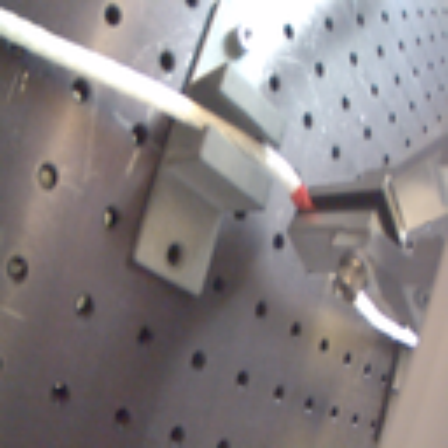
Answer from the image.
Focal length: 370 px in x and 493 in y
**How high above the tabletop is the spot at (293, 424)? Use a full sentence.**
Measured up from the tabletop, the spot at (293, 424) is at 0.0 inches.

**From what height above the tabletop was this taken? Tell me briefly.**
The lens's height over the tabletop is 4.8 inches.

